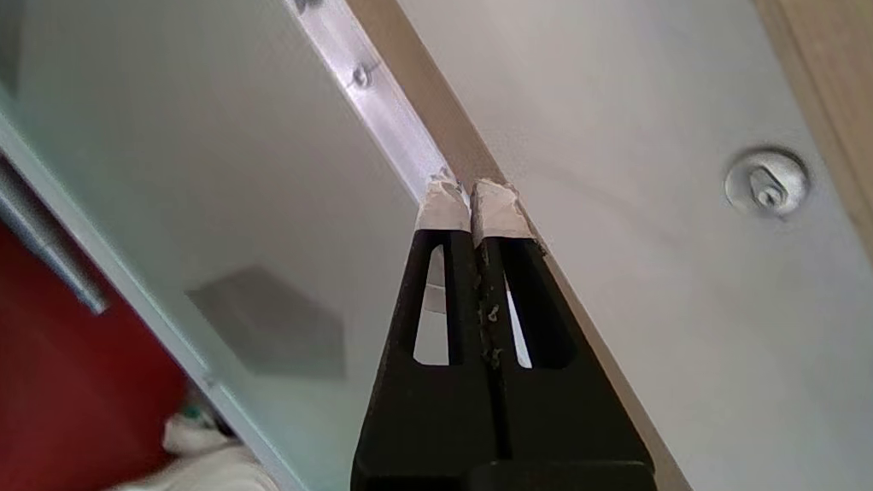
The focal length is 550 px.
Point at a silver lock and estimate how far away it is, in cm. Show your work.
Position in the image: (765, 178)
Endpoints: (760, 216), (774, 147)
Size in pixels = √((774 − 760)² + (216 − 147)²) = 70 px
Physical size ≈ 4.9 cm
Distance from the camera = focal length × physical size ÷ size in pixels = 550 × 4.9 ÷ 70 = 38.5 cm
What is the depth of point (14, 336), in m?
0.65
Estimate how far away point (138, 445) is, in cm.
73.6
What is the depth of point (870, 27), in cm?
19.0
